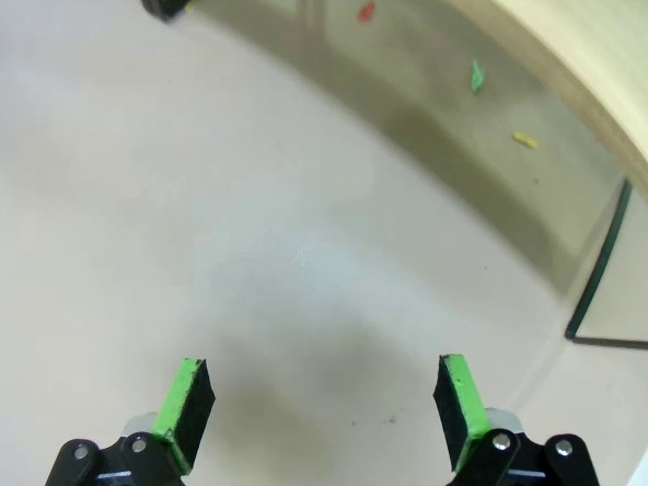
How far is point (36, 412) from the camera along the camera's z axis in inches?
8.26

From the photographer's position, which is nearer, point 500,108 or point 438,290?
point 438,290

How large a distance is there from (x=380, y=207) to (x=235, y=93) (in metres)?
0.13

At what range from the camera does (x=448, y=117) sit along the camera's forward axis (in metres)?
0.28

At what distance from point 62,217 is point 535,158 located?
36.0cm

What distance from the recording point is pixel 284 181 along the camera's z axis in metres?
0.26

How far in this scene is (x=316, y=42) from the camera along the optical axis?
27.0cm

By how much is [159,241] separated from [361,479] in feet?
0.69

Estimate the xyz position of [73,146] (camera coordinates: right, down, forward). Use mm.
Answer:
(-177, -71, 236)

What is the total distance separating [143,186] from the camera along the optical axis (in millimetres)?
241

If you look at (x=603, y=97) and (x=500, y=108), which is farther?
(x=500, y=108)

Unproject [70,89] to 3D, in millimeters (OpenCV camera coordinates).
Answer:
(-190, -118, 240)

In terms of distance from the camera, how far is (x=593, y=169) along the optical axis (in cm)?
29.8

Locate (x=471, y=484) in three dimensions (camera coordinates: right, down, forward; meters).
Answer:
(0.032, 0.052, 0.070)

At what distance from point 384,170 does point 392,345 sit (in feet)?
0.39

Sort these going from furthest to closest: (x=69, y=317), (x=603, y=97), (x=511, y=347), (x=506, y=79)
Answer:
(x=506, y=79) > (x=511, y=347) > (x=69, y=317) > (x=603, y=97)

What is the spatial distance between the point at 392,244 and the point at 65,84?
10.71 inches

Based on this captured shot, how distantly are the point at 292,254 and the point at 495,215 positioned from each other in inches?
5.95

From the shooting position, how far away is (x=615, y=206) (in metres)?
0.30

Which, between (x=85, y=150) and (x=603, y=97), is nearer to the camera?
(x=603, y=97)

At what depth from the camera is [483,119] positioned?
28.3cm

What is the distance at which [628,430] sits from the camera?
0.902 ft

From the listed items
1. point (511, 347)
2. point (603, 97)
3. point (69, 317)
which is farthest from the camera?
point (511, 347)
